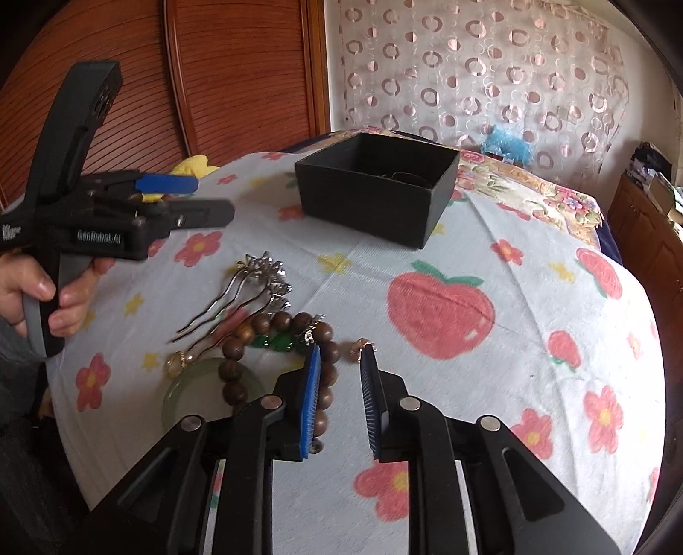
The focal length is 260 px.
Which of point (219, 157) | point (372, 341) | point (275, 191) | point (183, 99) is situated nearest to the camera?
point (372, 341)

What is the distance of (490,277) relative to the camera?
0.19 metres

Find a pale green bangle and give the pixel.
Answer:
[192,399]

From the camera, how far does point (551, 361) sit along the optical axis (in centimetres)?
13.2

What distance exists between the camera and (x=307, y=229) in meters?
0.24

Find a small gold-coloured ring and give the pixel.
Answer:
(176,361)

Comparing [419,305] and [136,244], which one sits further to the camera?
[419,305]

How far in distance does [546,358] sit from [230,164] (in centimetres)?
50.7

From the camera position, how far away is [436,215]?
21.6 centimetres

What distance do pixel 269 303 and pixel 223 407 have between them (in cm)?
7.5

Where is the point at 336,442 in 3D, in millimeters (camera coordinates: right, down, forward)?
(-2, 79, 118)

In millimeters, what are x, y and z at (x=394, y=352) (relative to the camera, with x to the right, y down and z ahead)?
(32, 39, 151)

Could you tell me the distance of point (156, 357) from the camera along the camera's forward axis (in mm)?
152

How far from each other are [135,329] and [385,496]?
0.714 ft

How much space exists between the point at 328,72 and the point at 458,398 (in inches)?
97.67

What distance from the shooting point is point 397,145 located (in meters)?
0.27

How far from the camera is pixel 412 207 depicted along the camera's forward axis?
0.19m

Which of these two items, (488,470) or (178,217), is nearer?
(488,470)

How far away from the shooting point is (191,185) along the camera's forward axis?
20.2 centimetres
